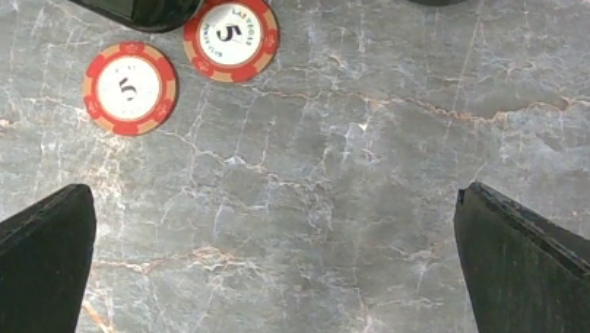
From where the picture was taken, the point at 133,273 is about 26 cm away.
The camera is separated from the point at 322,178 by 26 cm.
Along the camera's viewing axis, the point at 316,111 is 26 cm out.
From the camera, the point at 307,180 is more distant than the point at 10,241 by 16 cm.
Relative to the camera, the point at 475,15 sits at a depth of 26 cm.
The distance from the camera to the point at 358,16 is 26 cm.
